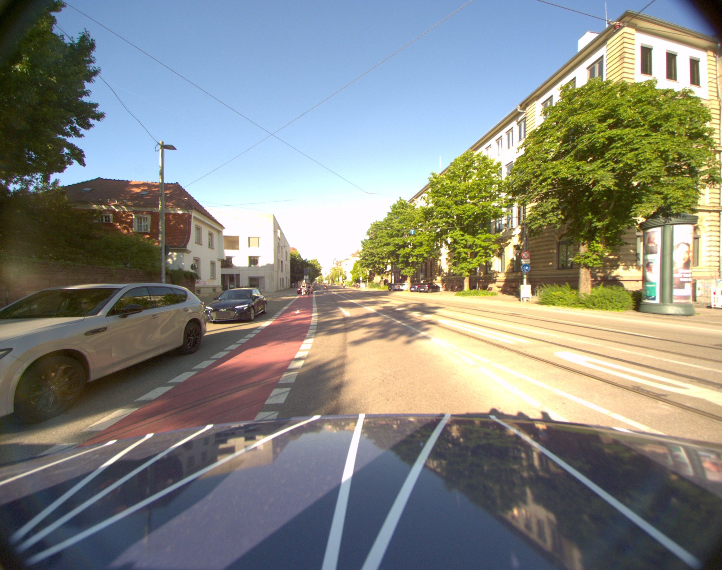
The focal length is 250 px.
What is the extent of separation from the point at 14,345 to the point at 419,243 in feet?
132

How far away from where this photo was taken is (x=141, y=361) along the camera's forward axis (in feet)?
14.6

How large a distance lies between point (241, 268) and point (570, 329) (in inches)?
1765

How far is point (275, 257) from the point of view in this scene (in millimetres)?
45449

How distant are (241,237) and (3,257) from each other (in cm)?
3511

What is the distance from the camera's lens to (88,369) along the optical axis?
3.54 metres

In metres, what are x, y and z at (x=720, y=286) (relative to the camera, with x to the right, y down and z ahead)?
(21.14, -0.06, 14.96)

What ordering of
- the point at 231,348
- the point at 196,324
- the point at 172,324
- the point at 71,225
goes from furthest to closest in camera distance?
the point at 71,225, the point at 231,348, the point at 196,324, the point at 172,324

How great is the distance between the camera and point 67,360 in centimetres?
325

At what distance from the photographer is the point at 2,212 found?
987 centimetres

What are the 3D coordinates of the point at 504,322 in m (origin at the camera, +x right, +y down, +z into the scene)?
(5.69, 1.38, 10.20)

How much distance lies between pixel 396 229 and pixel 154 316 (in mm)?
36213

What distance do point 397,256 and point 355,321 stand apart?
35.5 metres

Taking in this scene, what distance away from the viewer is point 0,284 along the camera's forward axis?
8022 millimetres

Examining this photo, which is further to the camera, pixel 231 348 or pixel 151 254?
pixel 151 254

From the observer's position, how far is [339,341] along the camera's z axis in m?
7.37

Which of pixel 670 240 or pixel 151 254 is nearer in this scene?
pixel 670 240

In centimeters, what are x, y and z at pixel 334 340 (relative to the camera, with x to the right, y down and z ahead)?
(-83, 157, 758)

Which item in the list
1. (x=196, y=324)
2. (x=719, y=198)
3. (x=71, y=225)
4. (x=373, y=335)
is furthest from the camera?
(x=719, y=198)

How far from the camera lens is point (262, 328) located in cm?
985

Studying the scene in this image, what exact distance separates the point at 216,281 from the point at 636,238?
3697 cm

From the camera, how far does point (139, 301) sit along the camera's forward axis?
476 centimetres

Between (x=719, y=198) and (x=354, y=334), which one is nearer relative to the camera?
(x=354, y=334)
